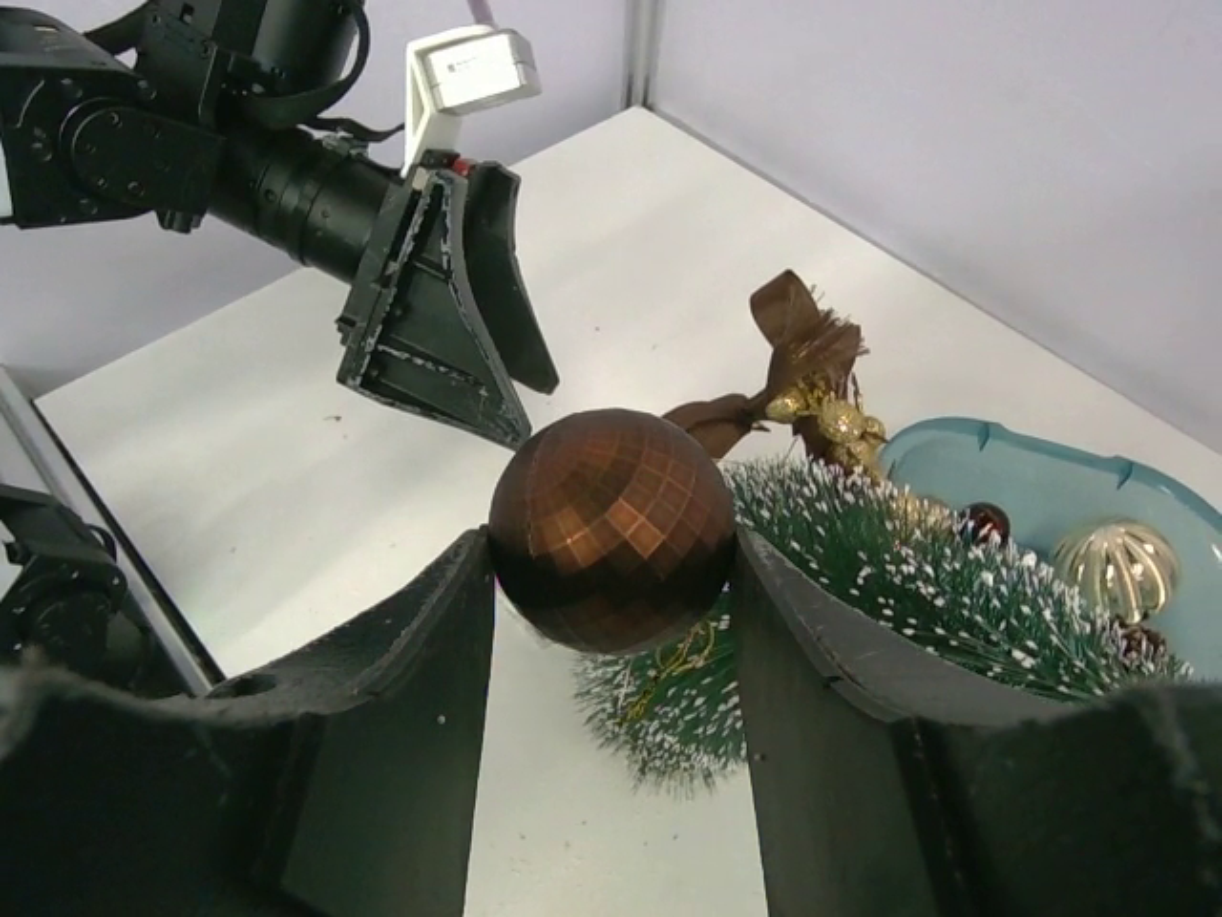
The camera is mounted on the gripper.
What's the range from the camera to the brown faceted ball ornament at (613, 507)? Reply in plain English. The distance from the camera to the brown faceted ball ornament at (613, 507) is 5 in.
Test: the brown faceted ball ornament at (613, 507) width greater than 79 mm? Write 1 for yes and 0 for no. 0
